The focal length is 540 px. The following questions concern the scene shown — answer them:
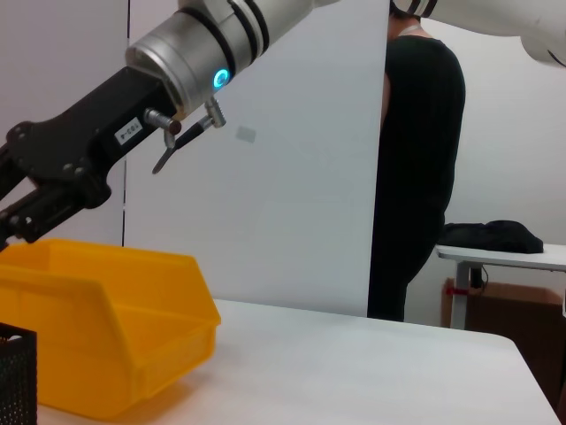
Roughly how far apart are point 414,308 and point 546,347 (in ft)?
2.225

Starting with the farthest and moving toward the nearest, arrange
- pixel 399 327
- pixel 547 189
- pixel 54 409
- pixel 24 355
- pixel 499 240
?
pixel 547 189, pixel 499 240, pixel 399 327, pixel 54 409, pixel 24 355

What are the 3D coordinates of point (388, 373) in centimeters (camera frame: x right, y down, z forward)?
(12.1, 17.2, 59.0)

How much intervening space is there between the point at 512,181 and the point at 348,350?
7.740ft

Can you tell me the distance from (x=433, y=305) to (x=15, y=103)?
2.482 m

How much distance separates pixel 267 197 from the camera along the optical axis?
837 mm

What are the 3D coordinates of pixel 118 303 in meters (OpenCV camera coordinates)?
(-0.169, 0.094, 0.575)

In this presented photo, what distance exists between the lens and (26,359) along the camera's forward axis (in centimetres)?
31.9

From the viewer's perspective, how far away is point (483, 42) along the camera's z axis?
2.681 m

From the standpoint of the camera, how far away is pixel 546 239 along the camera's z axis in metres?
2.721

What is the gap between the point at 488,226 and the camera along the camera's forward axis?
2243 mm

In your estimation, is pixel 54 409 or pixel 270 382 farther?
pixel 270 382

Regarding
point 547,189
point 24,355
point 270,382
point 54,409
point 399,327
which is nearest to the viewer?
point 24,355

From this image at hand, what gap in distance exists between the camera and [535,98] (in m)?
2.667

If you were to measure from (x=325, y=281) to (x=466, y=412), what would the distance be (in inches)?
13.72

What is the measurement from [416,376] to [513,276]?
94.33 inches

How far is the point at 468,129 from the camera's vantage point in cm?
273.4

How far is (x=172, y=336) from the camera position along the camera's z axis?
1.783 ft

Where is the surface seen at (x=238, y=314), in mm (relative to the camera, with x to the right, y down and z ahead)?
(-56, 144, 776)

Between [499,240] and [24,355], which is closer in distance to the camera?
[24,355]

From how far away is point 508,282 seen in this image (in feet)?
8.982

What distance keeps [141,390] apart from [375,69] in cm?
56.0

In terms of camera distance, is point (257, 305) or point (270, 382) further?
point (257, 305)
